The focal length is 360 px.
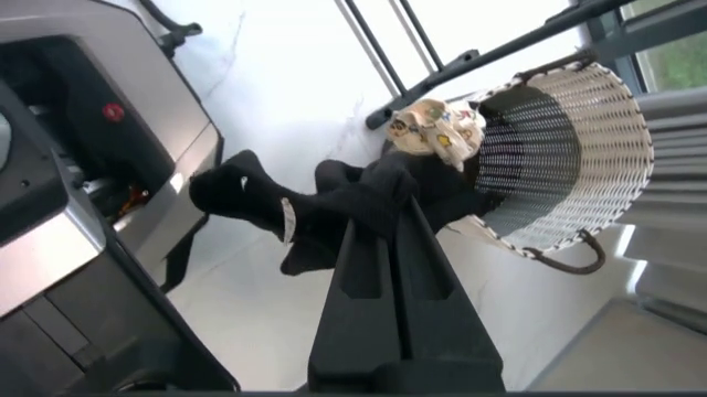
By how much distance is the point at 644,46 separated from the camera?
1.032 m

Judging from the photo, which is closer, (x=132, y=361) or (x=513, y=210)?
(x=132, y=361)

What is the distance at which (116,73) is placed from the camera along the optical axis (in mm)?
575

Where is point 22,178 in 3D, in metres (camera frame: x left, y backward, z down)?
(0.310, -0.330, -0.018)

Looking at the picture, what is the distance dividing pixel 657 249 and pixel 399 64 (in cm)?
108.7

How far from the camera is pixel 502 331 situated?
1200 mm

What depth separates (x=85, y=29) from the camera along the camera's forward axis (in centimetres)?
55.2

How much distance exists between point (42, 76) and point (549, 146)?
3.419 feet

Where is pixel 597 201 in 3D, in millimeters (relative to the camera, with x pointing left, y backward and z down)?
(-527, -765, 9)

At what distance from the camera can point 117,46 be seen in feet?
1.885

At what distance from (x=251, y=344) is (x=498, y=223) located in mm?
710

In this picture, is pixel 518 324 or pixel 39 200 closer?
pixel 39 200

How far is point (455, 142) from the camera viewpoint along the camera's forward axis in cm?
52.2

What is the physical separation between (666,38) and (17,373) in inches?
57.74

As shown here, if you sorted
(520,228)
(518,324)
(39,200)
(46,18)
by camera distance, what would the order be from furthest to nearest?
(518,324) > (520,228) > (46,18) > (39,200)

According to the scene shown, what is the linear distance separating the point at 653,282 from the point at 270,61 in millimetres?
1509

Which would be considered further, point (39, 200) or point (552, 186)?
point (552, 186)

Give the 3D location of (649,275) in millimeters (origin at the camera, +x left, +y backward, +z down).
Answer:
(-1090, -1301, 288)

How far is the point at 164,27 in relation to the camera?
789 millimetres

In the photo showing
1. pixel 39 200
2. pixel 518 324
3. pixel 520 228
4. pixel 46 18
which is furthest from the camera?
pixel 518 324

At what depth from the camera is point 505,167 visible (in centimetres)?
101.5

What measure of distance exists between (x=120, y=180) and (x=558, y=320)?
1.411 metres

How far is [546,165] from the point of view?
920 mm
